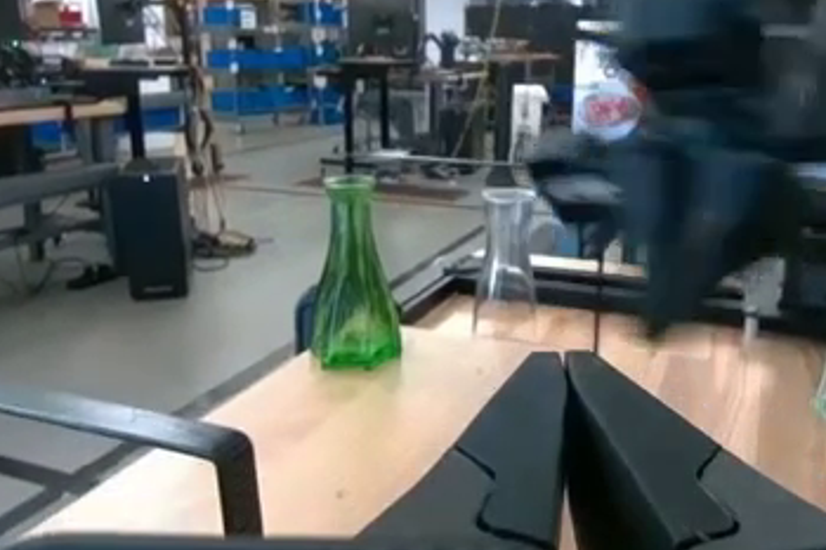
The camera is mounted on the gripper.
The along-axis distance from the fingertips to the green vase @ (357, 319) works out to 38.6 cm.
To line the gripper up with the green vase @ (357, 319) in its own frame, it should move 11.1 cm to the left and 16.7 cm down.
